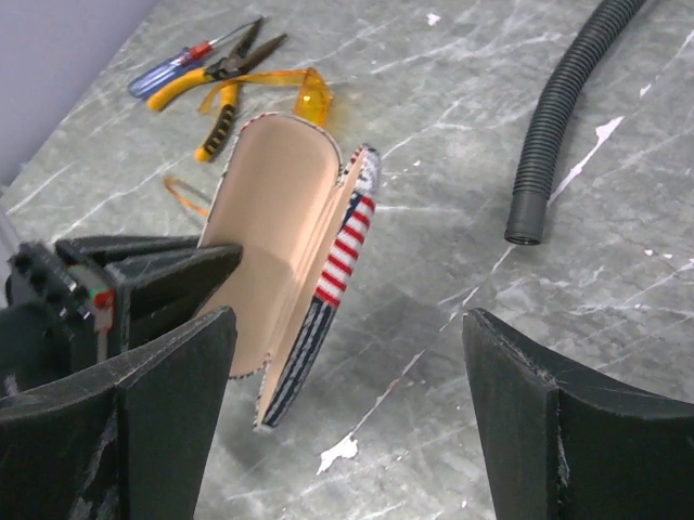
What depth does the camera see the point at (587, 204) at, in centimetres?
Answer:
I'd say 31.2 centimetres.
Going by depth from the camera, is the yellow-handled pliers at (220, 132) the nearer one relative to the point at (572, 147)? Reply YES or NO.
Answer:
NO
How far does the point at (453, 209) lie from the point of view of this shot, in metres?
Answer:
0.348 metres from the camera.
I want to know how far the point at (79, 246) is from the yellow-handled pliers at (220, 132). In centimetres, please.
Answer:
Just about 24.0 centimetres.
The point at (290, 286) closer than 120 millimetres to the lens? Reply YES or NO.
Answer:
NO
